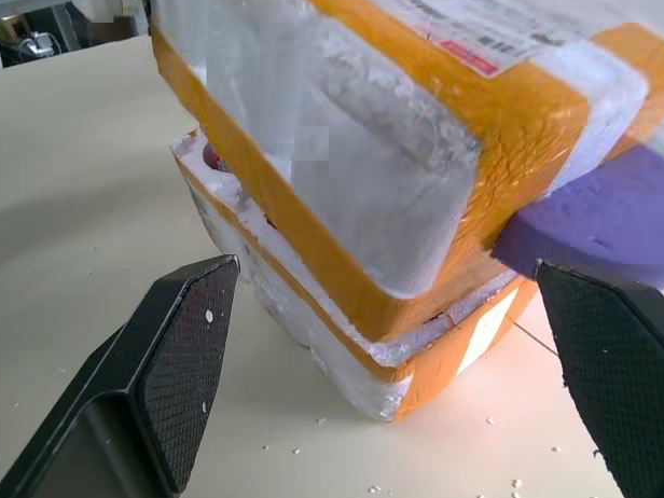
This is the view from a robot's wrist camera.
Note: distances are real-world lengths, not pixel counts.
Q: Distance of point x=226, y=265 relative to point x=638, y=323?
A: ~0.077 meters
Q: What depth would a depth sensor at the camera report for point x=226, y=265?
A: I'd say 0.094 meters.
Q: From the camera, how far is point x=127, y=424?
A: Estimated at 0.059 meters.
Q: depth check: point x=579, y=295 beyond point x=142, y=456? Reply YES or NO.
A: YES
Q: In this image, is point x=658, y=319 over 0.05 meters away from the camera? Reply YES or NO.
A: YES
